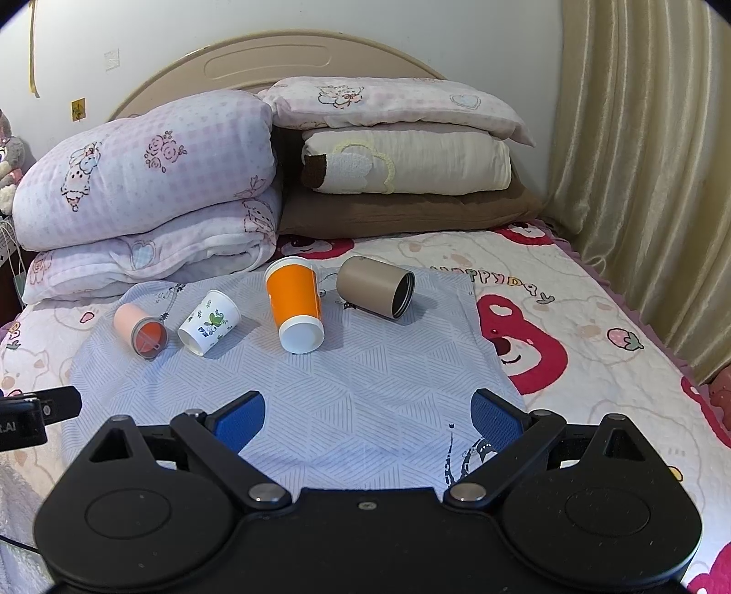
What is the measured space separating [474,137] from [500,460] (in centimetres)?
78.2

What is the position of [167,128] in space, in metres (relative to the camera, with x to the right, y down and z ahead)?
(-0.359, -0.339, 0.462)

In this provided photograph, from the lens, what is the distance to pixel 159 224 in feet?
1.857

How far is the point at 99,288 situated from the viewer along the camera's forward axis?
1.843ft

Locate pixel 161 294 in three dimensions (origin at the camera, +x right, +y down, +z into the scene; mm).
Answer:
(-391, -42, 559)

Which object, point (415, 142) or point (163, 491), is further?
point (415, 142)

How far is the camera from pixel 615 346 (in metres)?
0.492

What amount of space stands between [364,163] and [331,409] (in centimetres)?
49.9

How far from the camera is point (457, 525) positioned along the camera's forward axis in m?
0.049

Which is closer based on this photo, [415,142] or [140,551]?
[140,551]

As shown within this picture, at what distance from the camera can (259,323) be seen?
0.504m

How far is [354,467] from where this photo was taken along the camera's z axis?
0.334 m

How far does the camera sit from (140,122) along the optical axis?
0.478 m

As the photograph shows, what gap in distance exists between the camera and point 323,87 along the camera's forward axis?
0.633m

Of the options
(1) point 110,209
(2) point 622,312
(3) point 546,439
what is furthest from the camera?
(2) point 622,312

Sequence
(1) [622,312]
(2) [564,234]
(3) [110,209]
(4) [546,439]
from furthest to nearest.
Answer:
(2) [564,234], (1) [622,312], (3) [110,209], (4) [546,439]

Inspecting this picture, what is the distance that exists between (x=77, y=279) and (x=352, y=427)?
638 mm

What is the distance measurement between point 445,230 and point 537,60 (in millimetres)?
922

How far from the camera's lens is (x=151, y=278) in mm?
579

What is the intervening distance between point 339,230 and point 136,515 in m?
0.732

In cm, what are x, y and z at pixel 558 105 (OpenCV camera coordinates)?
(76.0, -84.3, 100.1)

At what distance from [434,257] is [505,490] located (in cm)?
68.1
